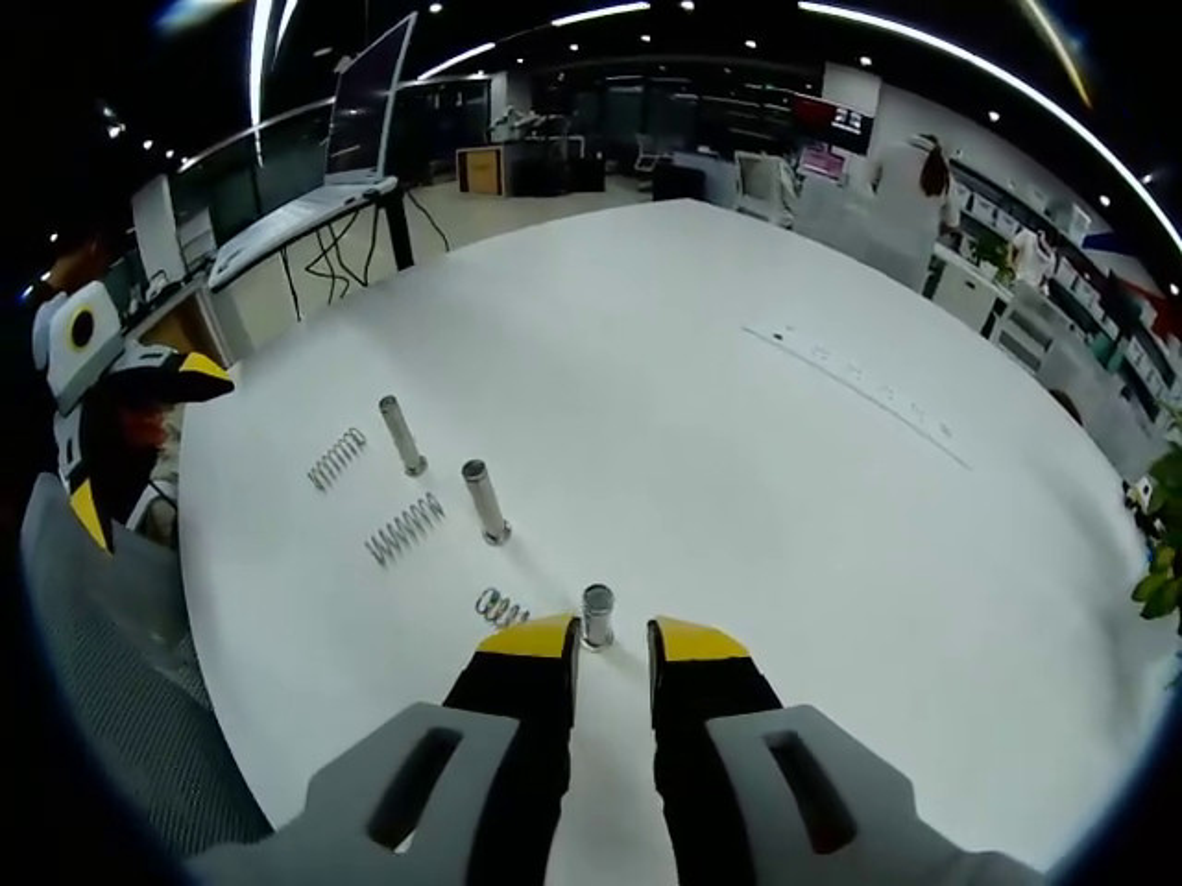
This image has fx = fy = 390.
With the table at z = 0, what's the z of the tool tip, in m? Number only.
0.060
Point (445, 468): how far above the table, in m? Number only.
0.000
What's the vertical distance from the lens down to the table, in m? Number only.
0.194
